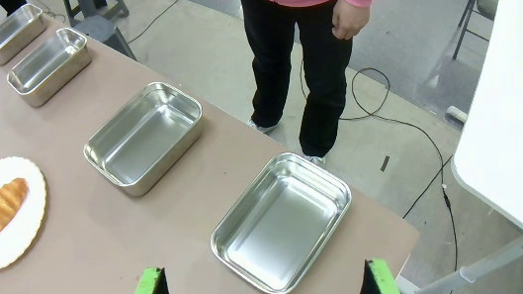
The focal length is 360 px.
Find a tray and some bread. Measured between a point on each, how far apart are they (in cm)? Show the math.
Tray: pixel (276, 231), depth: about 51.5 cm
Bread: pixel (1, 204), depth: about 51.9 cm
Gap in the image plane: about 47.3 cm
Depth gap = 51.9 - 51.5 = 0.4 cm
Straight-line distance = sqrt(gap in the image plane^2 + depth gap^2) = sqrt(47.3^2 + 0.4^2) = 47.3 cm
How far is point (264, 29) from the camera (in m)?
1.090
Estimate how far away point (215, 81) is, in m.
1.896
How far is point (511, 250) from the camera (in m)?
0.656
